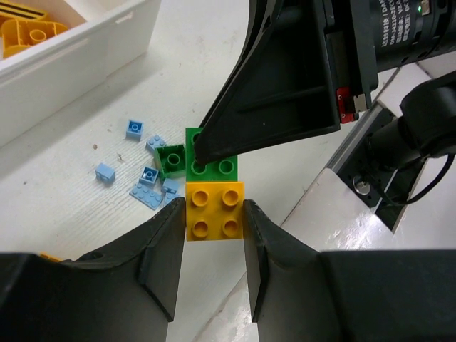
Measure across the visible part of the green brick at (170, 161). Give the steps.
True size ≈ 3.4 cm
Edge pixels: (168, 146), (173, 177)
Size in pixels = √((173 − 168)² + (177 − 146)²) = 31 px
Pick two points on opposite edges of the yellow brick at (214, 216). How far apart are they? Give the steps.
True size ≈ 3.1 cm
Edge pixels: (214, 182), (214, 239)
Size in pixels = 239 − 182 = 57 px
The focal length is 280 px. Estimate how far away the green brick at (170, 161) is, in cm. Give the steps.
Distance from the camera = focal length × true size / size in pixels = 280 × 3.4 / 31 = 30.7 cm
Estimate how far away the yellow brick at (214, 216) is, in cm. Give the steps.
Distance from the camera = focal length × true size / size in pixels = 280 × 3.1 / 57 = 15.2 cm
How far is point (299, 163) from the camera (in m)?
0.379
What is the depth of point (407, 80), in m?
0.554
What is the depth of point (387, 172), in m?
0.425
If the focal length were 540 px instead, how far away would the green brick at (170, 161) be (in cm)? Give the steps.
Distance from the camera = focal length × true size / size in pixels = 540 × 3.4 / 31 = 59.2 cm
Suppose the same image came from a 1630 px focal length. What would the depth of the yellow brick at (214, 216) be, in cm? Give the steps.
Distance from the camera = focal length × true size / size in pixels = 1630 × 3.1 / 57 = 88.6 cm
